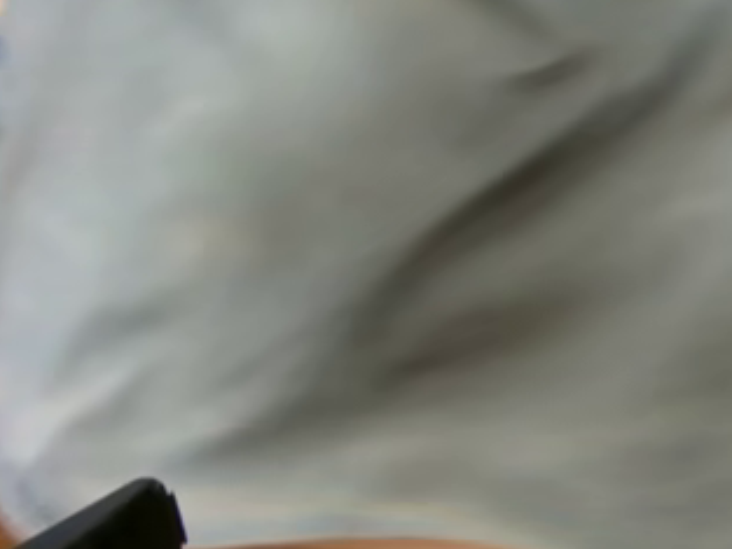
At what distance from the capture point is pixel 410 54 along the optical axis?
7.54 inches

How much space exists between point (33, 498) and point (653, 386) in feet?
0.633

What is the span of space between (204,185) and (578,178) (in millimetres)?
102

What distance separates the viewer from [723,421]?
20.2 centimetres

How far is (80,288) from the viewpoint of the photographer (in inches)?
8.88

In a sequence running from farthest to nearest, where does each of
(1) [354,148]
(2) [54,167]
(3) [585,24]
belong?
(2) [54,167] → (1) [354,148] → (3) [585,24]

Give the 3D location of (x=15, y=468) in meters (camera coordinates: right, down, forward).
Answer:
(-0.105, 0.059, 0.254)

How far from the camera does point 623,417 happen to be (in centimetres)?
20.9

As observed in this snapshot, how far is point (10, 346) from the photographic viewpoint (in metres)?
0.234

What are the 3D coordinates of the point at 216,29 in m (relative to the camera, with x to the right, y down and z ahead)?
(-0.038, -0.064, 0.202)

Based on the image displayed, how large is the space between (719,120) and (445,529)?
0.146 m

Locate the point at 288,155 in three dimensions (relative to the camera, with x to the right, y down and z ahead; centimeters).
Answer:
(-2.0, -3.2, 20.9)

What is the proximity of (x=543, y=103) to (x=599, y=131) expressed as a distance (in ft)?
0.052

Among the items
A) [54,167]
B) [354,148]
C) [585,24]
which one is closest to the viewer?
[585,24]

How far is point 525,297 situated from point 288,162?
74mm

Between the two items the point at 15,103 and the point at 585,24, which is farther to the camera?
the point at 15,103

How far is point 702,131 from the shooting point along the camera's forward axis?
0.585 feet

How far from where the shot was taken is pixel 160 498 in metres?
0.097

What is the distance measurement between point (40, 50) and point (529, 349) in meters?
0.154

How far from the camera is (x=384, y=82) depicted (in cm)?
19.6

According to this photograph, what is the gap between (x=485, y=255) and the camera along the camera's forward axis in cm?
20.4

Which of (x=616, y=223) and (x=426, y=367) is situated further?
(x=426, y=367)
